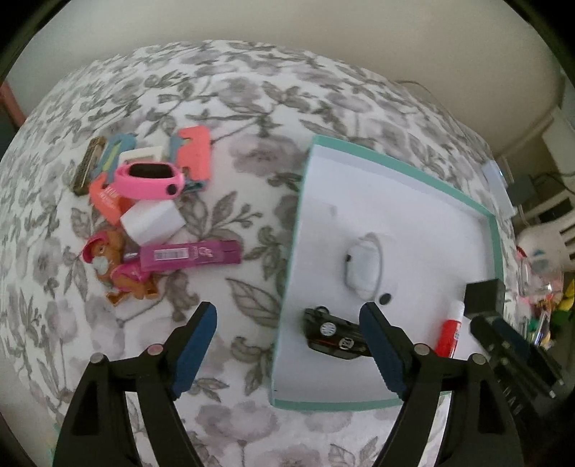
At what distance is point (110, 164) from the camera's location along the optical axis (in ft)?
0.543

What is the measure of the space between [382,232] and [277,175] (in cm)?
11.6

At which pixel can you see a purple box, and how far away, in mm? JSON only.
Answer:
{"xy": [191, 253], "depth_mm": 153}

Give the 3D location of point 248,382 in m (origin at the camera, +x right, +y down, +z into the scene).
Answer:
(-0.030, 0.108, 0.150)

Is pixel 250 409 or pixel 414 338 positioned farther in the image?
pixel 414 338

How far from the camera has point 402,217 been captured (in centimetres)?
20.9

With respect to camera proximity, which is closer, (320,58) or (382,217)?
(382,217)

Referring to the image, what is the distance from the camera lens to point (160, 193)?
0.433 feet

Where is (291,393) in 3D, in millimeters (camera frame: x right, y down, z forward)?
(4, 118, 151)

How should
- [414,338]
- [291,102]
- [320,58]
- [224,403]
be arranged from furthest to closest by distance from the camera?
[320,58], [291,102], [414,338], [224,403]

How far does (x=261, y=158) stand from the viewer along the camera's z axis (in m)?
0.206

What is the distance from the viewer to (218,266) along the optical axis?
0.173 m

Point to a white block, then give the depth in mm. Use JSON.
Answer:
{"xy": [153, 219], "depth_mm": 138}

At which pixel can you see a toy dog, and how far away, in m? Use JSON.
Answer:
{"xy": [115, 273], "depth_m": 0.132}

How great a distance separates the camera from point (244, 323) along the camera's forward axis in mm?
164

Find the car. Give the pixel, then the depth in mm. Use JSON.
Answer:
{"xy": [334, 336], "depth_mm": 138}

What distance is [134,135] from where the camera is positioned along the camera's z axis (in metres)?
0.195

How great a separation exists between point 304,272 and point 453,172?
289 mm

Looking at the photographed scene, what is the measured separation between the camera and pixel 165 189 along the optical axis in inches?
5.23

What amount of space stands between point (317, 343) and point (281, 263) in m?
0.072

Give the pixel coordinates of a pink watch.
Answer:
[149, 176]

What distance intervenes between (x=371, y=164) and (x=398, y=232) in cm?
7.6
